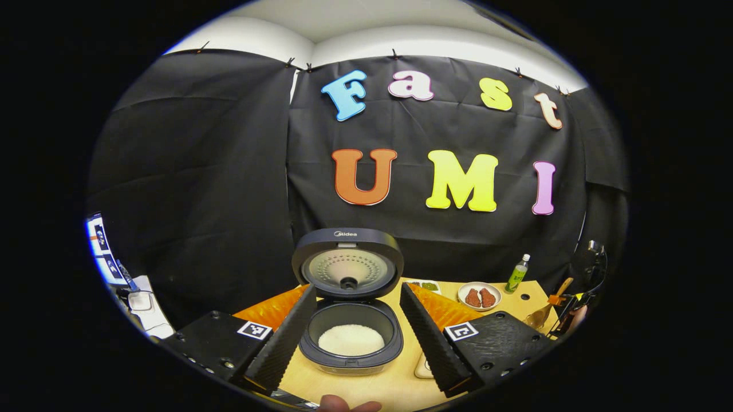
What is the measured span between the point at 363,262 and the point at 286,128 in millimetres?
884

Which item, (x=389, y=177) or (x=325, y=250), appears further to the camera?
(x=389, y=177)

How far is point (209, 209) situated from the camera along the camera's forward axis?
559 mm

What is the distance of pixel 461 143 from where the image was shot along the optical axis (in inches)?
27.09

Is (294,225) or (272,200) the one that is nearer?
(272,200)

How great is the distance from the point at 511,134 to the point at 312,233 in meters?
0.965

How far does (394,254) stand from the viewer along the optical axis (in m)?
0.308

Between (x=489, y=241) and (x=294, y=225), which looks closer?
(x=489, y=241)

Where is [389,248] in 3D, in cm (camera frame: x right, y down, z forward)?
(4.1, 7.5, 29.8)

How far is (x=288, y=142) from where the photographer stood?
0.868 m

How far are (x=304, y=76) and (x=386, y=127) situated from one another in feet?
2.262

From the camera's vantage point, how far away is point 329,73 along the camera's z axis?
77.3 cm

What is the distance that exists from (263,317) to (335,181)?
820mm

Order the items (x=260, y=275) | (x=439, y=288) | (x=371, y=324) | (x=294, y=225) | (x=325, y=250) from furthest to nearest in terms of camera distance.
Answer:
(x=294, y=225) → (x=260, y=275) → (x=439, y=288) → (x=371, y=324) → (x=325, y=250)

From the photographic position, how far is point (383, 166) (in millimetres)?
799

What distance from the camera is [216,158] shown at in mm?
555

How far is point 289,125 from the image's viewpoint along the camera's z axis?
85.4cm

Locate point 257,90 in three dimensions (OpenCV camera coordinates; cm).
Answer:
(-54.5, -68.5, 61.4)

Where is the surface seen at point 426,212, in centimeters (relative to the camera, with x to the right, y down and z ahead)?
(26.8, 1.6, 77.3)

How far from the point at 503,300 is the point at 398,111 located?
3.406 feet

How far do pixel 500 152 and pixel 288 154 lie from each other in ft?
3.488

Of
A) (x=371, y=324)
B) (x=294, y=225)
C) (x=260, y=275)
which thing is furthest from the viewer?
(x=294, y=225)

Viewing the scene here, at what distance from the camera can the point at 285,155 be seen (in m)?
0.858
